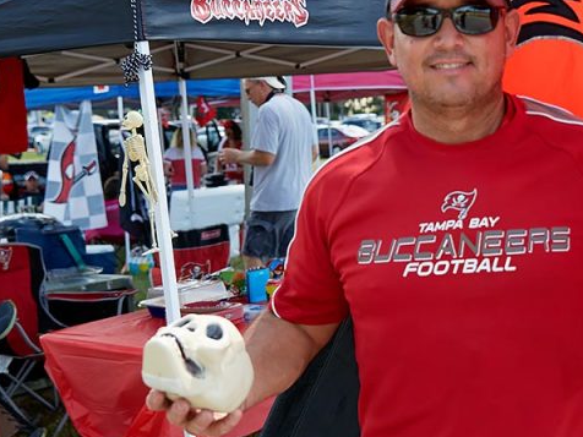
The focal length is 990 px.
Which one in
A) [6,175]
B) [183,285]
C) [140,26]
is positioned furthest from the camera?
[6,175]

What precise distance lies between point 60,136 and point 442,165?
10.4 metres

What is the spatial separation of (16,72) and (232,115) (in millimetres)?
29998

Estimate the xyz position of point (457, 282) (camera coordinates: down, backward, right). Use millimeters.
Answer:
(104, -1608, 272)

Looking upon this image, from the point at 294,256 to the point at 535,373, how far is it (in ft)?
1.73

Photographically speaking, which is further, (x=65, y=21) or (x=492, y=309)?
(x=65, y=21)

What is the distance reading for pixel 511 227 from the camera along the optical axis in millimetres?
1617

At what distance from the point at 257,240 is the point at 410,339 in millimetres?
5777

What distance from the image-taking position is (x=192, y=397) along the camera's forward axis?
1.64 metres

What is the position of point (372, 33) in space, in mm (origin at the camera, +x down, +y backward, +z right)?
(-788, -4239, 350)

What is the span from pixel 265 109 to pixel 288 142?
29 centimetres

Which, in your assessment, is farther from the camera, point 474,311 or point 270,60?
point 270,60

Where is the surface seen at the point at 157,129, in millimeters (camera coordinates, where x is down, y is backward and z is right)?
(-322, -3694, -475)

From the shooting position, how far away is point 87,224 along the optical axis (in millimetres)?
11407

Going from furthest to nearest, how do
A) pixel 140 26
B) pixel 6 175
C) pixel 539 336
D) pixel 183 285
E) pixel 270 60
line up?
pixel 6 175 > pixel 270 60 > pixel 183 285 > pixel 140 26 > pixel 539 336

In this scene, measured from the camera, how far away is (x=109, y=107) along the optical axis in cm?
2393

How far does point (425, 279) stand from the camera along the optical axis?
5.35ft

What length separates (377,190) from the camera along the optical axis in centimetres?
173

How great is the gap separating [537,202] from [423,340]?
299 millimetres

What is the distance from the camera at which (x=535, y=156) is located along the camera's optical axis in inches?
65.9

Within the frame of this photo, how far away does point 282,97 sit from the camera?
724 centimetres

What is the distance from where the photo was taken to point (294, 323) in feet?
6.35
